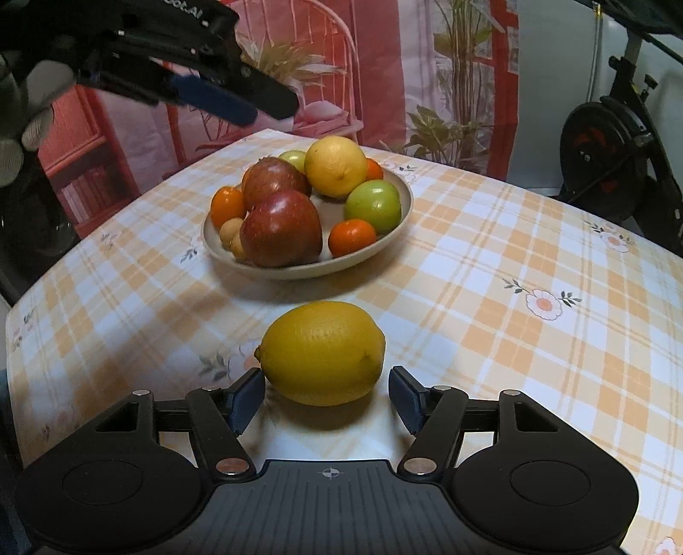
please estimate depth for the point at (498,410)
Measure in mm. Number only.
78

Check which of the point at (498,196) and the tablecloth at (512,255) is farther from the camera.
point at (498,196)

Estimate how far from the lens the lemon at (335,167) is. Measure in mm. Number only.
249

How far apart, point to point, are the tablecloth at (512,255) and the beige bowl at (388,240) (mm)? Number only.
114

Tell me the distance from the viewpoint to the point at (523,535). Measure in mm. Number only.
33

